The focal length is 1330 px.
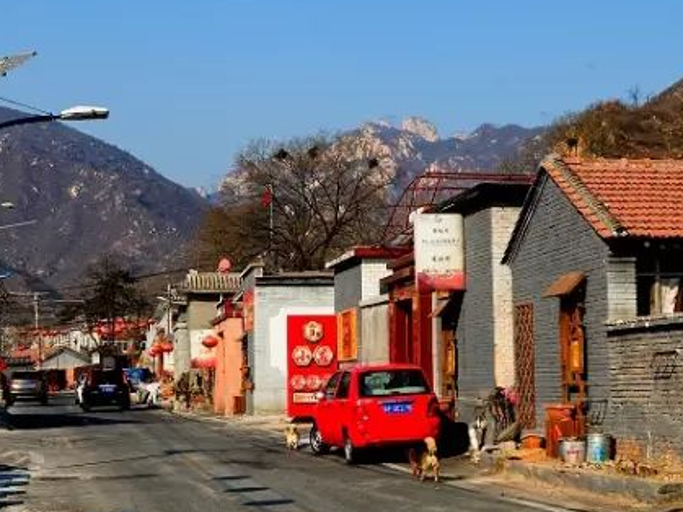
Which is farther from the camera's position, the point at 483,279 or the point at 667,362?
the point at 483,279

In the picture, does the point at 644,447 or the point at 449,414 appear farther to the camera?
the point at 449,414

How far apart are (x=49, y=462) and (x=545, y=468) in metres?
12.2

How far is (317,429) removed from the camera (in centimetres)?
2755

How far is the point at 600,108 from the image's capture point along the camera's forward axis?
7124 cm

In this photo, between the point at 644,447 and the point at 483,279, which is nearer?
the point at 644,447

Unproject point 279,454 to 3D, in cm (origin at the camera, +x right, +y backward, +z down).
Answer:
(-131, -2822, 419)

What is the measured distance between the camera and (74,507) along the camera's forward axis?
58.6 feet

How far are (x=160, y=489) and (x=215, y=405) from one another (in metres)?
41.8

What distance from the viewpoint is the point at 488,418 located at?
25.6 m

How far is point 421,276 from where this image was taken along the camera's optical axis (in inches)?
1182

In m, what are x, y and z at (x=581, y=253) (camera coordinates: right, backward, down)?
(4.15, -22.85, -0.04)

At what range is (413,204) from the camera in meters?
36.4

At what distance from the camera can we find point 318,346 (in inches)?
1820

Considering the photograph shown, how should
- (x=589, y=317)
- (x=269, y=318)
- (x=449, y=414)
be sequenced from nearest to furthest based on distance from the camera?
(x=589, y=317) < (x=449, y=414) < (x=269, y=318)

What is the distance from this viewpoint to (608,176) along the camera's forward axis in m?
23.5

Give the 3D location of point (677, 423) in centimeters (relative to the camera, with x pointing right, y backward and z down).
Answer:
(459, -1797, 228)

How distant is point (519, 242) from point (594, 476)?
9128 mm

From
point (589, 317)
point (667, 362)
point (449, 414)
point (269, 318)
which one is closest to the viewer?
point (667, 362)

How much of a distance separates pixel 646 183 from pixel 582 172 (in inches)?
44.9

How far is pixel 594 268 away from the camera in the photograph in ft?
72.9

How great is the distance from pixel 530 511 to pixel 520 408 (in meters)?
9.96

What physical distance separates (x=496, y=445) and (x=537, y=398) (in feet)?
3.84
